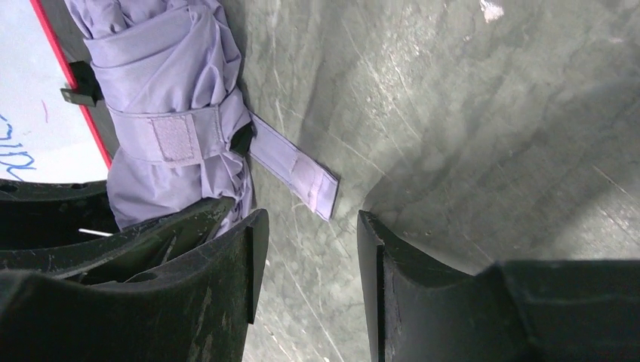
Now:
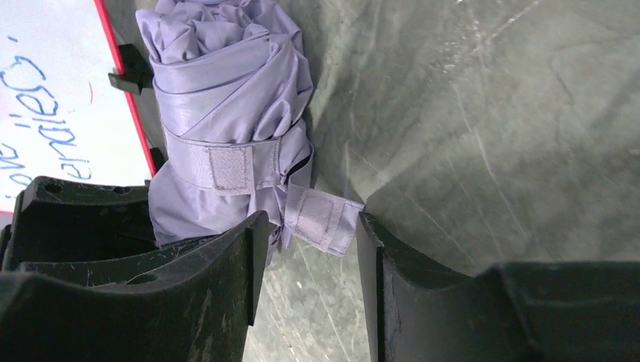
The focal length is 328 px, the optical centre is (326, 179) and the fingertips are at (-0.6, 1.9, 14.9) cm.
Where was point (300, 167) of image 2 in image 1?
[242, 132]
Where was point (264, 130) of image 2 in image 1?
[200, 97]
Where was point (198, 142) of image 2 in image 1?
[140, 115]
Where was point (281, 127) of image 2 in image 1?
[217, 93]
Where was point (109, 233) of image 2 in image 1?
[72, 228]
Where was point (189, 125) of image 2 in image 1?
[129, 98]
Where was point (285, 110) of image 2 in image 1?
[216, 75]
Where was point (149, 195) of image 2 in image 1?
[107, 185]
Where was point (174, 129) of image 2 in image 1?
[116, 105]
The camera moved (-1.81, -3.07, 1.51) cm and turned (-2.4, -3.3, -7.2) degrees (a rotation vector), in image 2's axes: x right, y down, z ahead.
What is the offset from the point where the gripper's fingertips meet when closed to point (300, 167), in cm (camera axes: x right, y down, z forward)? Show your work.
Match in image 1: (242, 132)
Lens distortion: small
Without the rotation = (242, 132) rotated by (2.4, 3.3, 7.2) degrees = (269, 110)
Shift in y = 110 - 167 = -57 px
Pixels from centre = 110 - 179 = -69 px
Depth = (focal length * move down - pixels from centre * move ahead) / shift = (328 * (-3.07) - (-69) * 1.51) / (-57) = (-1006.96 - (-104.19)) / (-57) = -902.77 / (-57) = 15.8 cm
Right of the camera = (x - centre x) * depth / focal length = (300 - 326) * 15.8 / 328 = -1.3 cm
Down from the camera = (y - centre y) * depth / focal length = (167 - 179) * 15.8 / 328 = -0.6 cm
From the fingertips = (right, down, depth) - fingertips = (-1.3, -0.6, 15.8) - (-0.6, 1.9, 14.9) = (-0.7, -2.5, 0.9) cm
Between the fingers? no
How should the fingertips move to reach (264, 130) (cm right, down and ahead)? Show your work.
Match in image 1: (200, 97)
Lens distortion: small
Without the rotation = (200, 97) rotated by (2.4, 3.3, 7.2) degrees = (232, 70)
Shift in y = 70 - 130 = -60 px
Pixels from centre = 70 - 179 = -109 px
Depth = (focal length * move down - pixels from centre * move ahead) / shift = (328 * (-3.07) - (-109) * 1.51) / (-60) = (-1006.96 - (-164.59)) / (-60) = -842.37 / (-60) = 14.0 cm
Right of the camera = (x - centre x) * depth / focal length = (264 - 326) * 14.0 / 328 = -2.6 cm
Down from the camera = (y - centre y) * depth / focal length = (130 - 179) * 14.0 / 328 = -2.1 cm
From the fingertips = (right, down, depth) - fingertips = (-2.6, -2.1, 14.0) - (-0.6, 1.9, 14.9) = (-2.0, -4.0, -0.9) cm
Between the fingers? no
